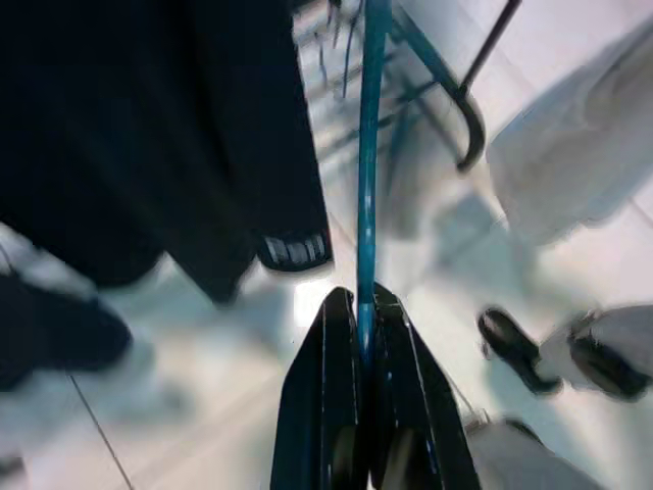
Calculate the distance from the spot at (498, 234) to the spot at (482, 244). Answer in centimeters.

4.4 cm

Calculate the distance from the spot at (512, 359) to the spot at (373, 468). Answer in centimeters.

71.4 cm

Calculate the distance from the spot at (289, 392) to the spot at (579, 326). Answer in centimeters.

53.8 cm

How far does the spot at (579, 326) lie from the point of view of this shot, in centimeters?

50.4 cm

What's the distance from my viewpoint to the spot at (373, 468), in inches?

2.8 in

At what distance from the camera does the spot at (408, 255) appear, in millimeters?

780 mm

